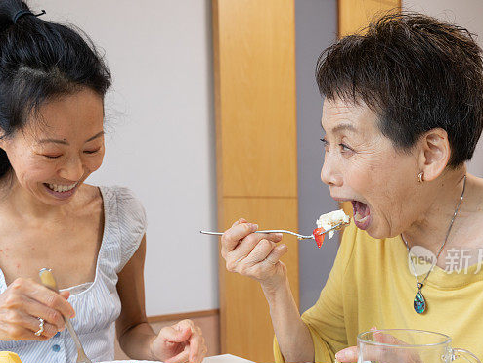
Q1. depth from camera for the pendant necklace at pixel (419, 284)
A rough figure will do. Reply in plain English.
A1. The photo places the pendant necklace at pixel (419, 284) at a depth of 1.3 m.

Q2. Which is farther away in this picture, the surface at (357, 297) or the surface at (426, 87)? Reply in plain English.
A2. When the surface at (357, 297) and the surface at (426, 87) are compared by camera distance, the farther is the surface at (357, 297).

Q3. What distance separates the surface at (55, 103) from the camera? A rough figure will do. Reply in plain English.
A3. The surface at (55, 103) appears at a camera distance of 1.4 m.

Q4. What's the depth of the surface at (362, 261) in this frame? A rough figure will do. Reply in plain English.
A4. The distance from the camera to the surface at (362, 261) comes out to 1.4 m.

Q5. how far is the surface at (357, 297) from the surface at (426, 87) in real life
A rough figure will do. Reply in plain English.
A5. The Euclidean distance from the surface at (426, 87) to the surface at (357, 297) measures 0.4 m.

